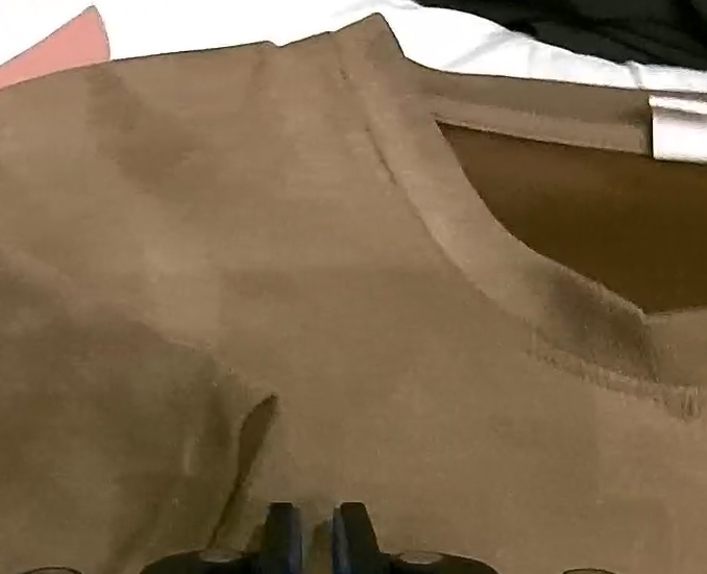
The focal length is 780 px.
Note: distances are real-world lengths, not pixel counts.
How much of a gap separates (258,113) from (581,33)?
0.12 metres

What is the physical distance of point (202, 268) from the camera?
0.21 m

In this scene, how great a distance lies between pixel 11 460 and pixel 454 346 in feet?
0.40

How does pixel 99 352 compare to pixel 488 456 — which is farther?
pixel 99 352

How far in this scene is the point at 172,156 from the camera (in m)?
0.23

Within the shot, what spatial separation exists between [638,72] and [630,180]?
53 millimetres

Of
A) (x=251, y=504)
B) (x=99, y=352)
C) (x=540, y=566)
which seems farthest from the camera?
(x=99, y=352)

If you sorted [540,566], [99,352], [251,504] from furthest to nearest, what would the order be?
[99,352] > [251,504] > [540,566]

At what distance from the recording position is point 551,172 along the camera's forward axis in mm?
214

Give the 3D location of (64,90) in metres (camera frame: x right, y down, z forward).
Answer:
(-0.094, -0.066, 0.237)

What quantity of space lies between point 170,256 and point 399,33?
0.11 metres

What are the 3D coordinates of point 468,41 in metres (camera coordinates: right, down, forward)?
(0.040, -0.085, 0.258)

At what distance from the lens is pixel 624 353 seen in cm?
17.5

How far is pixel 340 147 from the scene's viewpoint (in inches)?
8.70

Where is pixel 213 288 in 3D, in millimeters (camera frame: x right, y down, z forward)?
(-38, 0, 211)

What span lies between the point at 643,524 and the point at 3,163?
21.0 centimetres

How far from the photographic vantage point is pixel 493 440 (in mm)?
177

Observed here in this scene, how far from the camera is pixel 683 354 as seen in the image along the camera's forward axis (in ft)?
0.55

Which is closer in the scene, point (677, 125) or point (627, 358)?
point (627, 358)

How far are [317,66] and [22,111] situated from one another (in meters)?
0.10

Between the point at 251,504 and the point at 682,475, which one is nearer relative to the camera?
the point at 682,475

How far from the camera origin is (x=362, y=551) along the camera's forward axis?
0.350 feet

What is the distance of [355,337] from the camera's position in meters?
0.20
